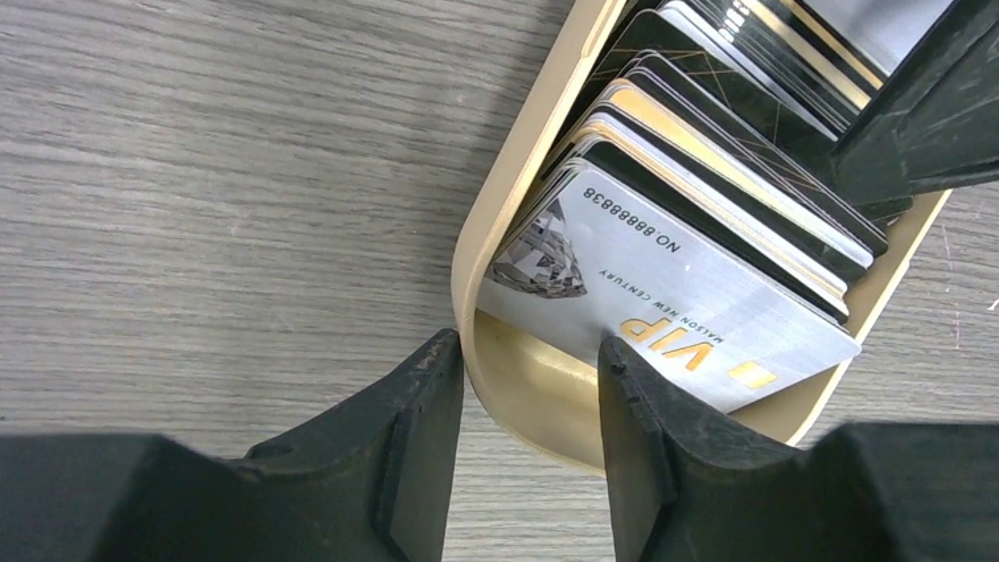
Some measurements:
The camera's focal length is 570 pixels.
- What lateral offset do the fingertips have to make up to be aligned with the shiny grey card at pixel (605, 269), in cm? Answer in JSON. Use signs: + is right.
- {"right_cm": 1.8}
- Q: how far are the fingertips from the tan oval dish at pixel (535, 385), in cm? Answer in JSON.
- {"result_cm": 1.1}
